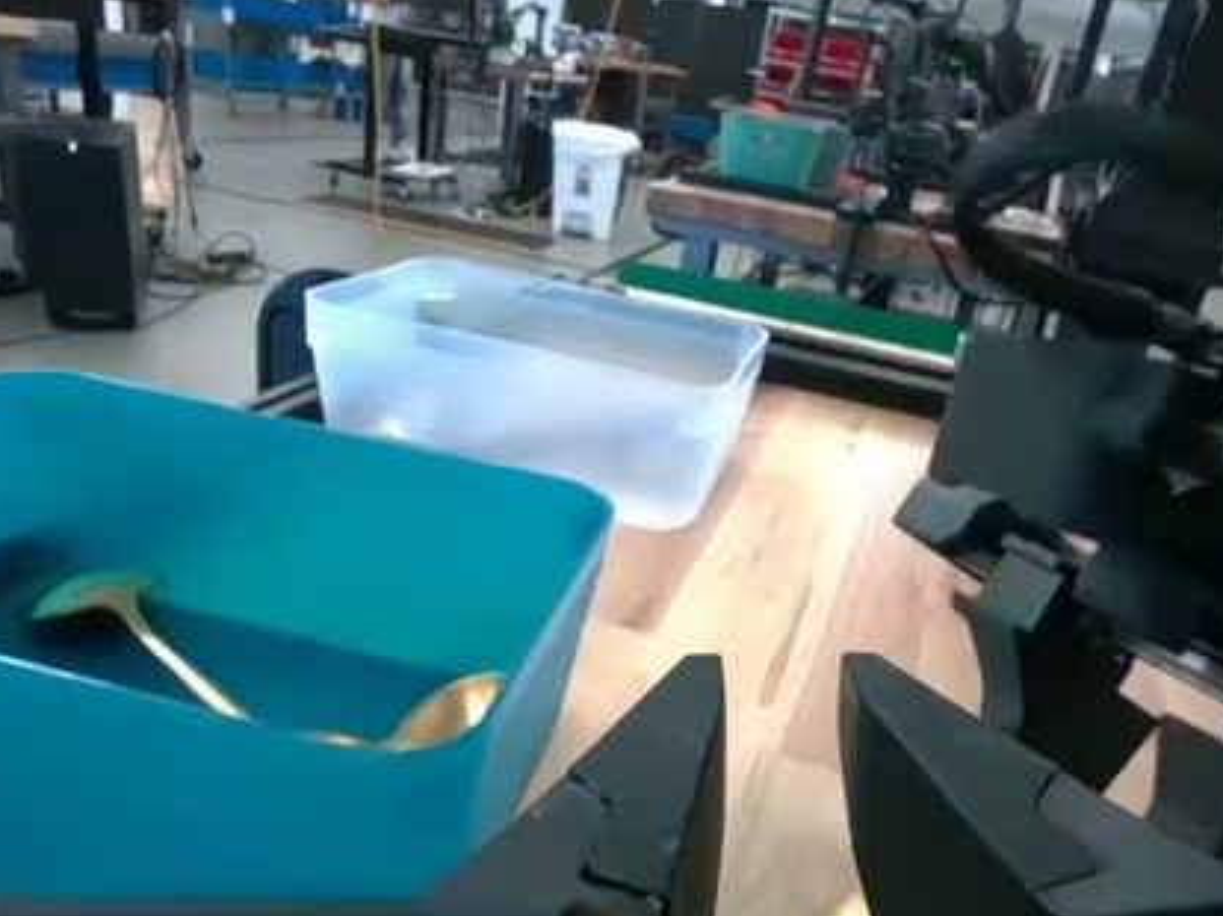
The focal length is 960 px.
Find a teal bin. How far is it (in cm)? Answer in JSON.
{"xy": [784, 152], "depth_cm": 172.4}
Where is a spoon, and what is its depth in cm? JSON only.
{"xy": [87, 586], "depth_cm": 27.7}
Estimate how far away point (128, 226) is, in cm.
295.2
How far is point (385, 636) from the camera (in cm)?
29.1
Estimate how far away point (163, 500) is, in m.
0.289
